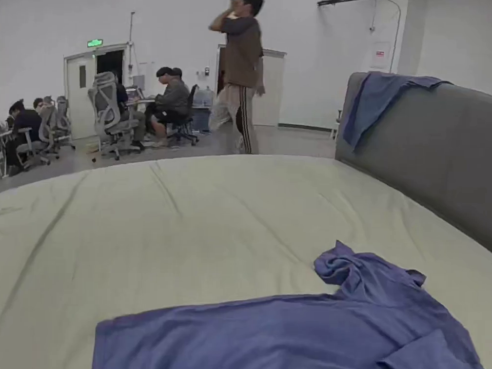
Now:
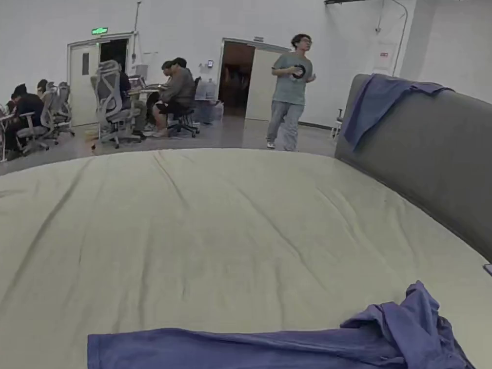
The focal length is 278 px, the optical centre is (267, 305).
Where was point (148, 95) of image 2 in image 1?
[146, 105]
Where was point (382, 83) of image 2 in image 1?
[379, 80]
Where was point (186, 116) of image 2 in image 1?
[185, 125]
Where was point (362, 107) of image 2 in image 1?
[360, 106]
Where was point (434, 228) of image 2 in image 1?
[440, 227]
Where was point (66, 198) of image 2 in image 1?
[62, 212]
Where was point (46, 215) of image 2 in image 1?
[41, 231]
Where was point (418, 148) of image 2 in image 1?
[419, 145]
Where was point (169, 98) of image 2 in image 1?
[167, 107]
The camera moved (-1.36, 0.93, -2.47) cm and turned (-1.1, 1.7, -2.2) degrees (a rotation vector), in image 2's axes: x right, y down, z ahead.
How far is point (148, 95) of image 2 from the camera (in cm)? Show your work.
In image 1: (146, 105)
Lens distortion: too large to triangulate
Estimated depth ≈ 305.5 cm
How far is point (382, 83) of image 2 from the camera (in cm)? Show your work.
In image 1: (379, 80)
Lens distortion: too large to triangulate
Estimated depth ≈ 90.7 cm
